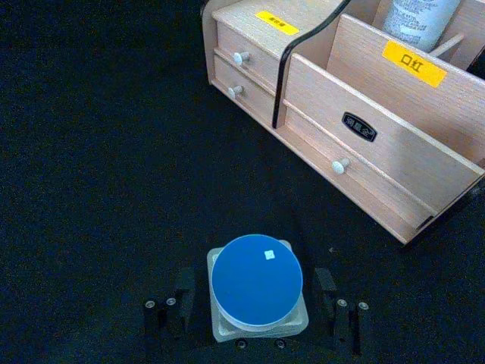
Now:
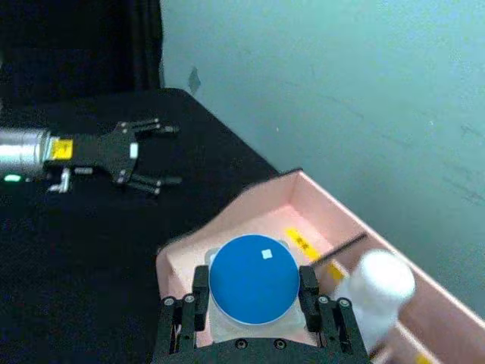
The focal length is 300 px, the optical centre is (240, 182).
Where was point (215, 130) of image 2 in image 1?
out of view
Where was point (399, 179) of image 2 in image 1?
out of view
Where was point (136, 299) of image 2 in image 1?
[184, 87]
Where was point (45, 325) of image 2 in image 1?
[104, 113]
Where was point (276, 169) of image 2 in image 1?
out of view
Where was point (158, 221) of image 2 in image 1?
[185, 30]
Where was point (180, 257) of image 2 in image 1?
[226, 12]
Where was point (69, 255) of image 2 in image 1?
[105, 65]
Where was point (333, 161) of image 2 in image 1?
out of view
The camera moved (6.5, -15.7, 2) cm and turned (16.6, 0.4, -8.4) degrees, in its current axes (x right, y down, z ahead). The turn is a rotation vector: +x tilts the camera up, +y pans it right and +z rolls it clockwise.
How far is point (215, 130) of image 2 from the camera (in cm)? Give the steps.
Same point in image 1: out of view, so can't triangulate
Depth by eye ≈ 68.6 cm
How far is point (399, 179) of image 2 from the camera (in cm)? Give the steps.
Same point in image 1: out of view, so can't triangulate
Depth by eye ≈ 38.7 cm
